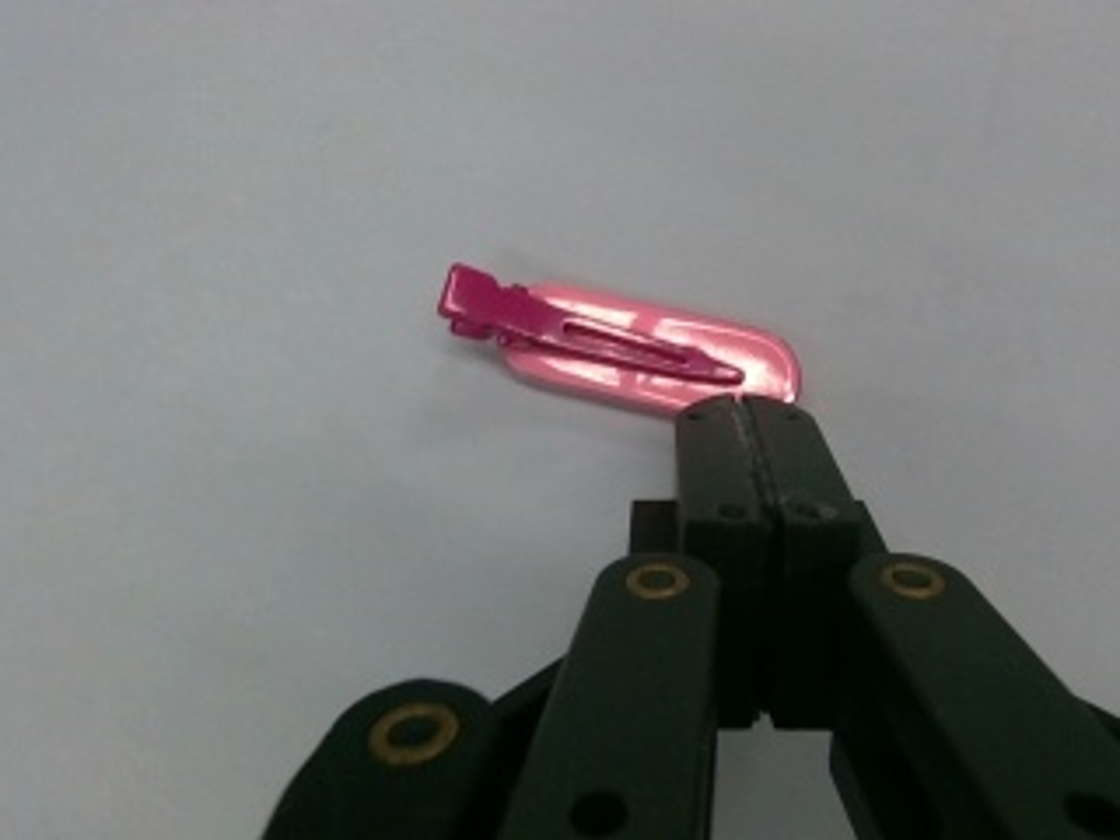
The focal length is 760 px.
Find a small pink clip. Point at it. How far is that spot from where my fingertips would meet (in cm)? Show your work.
Where the fingertips would meet: at (737, 463), depth ≈ 11.2 cm
Small pink clip: at (638, 355), depth ≈ 11.4 cm
Ahead = object depth - fingertip depth = 11.4 - 11.2 = 0.2 cm
Right of the fingertips ≈ -1.5 cm
Down from the fingertips ≈ -1.6 cm
Total distance = sqrt(ahead^2 + right^2 + down^2) = sqrt(0.2^2 + (-1.5)^2 + (-1.6)^2) = 2.2 cm
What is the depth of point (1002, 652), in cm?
6.1
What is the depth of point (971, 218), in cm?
12.1
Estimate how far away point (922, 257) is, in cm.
12.0
